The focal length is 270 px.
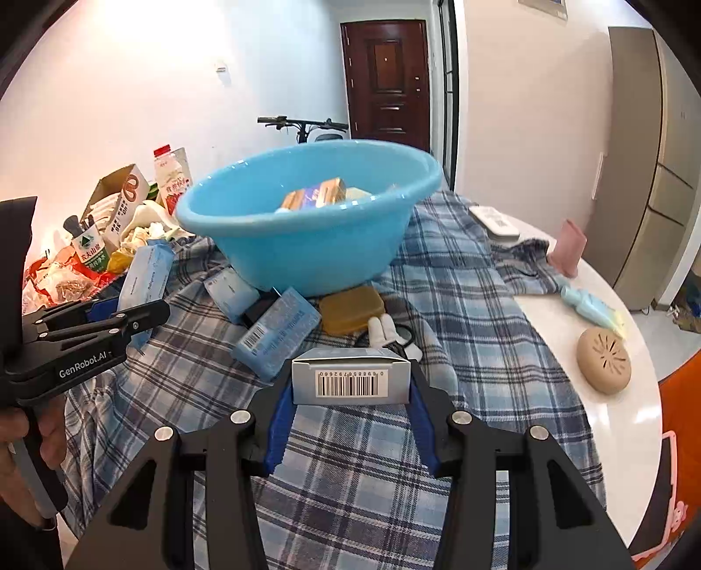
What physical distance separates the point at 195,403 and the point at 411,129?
4.11m

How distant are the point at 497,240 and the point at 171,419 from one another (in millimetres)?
460

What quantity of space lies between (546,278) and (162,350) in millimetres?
468

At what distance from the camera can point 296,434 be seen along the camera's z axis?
18.3cm

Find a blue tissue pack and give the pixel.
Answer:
(277, 332)

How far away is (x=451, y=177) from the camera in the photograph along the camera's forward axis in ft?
7.86

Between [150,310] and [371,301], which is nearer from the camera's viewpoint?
[150,310]

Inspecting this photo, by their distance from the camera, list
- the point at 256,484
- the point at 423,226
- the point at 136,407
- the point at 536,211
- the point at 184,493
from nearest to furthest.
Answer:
the point at 184,493 < the point at 256,484 < the point at 136,407 < the point at 423,226 < the point at 536,211

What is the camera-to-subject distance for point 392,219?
0.741ft

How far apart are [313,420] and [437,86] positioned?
357.9 cm

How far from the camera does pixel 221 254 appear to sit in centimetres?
35.6

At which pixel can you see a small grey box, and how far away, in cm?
(350, 379), 10.1 cm

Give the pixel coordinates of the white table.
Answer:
(617, 438)

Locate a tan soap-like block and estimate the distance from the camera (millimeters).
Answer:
[350, 312], 250 millimeters

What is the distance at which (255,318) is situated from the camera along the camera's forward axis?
235 millimetres

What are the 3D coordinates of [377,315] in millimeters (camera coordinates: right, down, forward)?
(25, 17, 247)

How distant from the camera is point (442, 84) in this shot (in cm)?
218.8

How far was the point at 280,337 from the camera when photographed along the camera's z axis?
22.0 centimetres

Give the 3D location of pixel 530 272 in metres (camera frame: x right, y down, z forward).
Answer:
(0.231, -0.030, 0.288)

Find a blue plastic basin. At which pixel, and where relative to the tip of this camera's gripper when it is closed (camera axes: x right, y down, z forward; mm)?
[306,250], offset (-37, -74, 85)

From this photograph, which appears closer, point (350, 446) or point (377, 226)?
point (350, 446)

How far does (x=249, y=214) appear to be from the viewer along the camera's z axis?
14.58 inches
